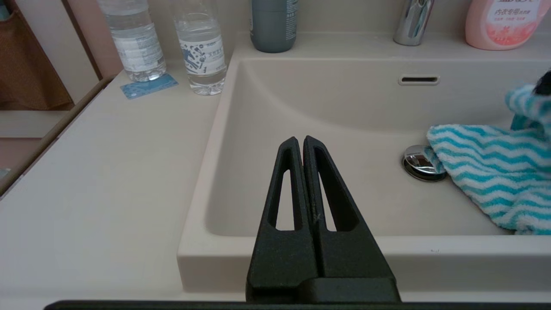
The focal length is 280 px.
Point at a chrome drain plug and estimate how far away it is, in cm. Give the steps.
Location: (415, 157)
Edges: (409, 146), (432, 181)
Span in the image = √((432 - 409)² + (181 - 146)²) = 42 px
Physical span ≈ 6.2 cm
Distance = focal length × physical span / span in the image = 280 × 6.2 / 42 = 41.3 cm
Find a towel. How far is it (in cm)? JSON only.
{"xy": [486, 172], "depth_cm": 36.3}
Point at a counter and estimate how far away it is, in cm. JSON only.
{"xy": [107, 172], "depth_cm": 32.1}
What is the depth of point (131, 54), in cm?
43.7
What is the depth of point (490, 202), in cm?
34.7
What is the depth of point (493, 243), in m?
0.186
